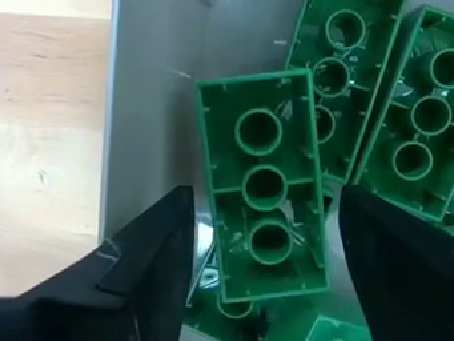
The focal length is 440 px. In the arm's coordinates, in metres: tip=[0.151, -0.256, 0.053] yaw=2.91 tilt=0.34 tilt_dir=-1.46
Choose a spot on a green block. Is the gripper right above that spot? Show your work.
Green block: pixel (262, 185)
Going straight down, the gripper lands at: (278, 207)
Gap right in the image ≈ -0.004 m
Gap up in the image ≈ 0.006 m
Image right, in the arm's axes = (cos(yaw), sin(yaw)) = (cos(2.91), sin(2.91)) = (-0.973, 0.230)
Image up, in the arm's axes = (-sin(yaw), cos(yaw)) = (-0.230, -0.973)
Move = gap right · image right + gap up · image up = -0.004 · (-0.973, 0.230) + 0.006 · (-0.230, -0.973) = (0.003, -0.007) m
Goal = tip + move = (0.151, -0.256) + (0.003, -0.007) = (0.154, -0.263) m
Distance to move = √(0.003² + (-0.007)²) = 0.008 m
Lined up (within 0.02 m)? 0.008 < 0.02, so yes
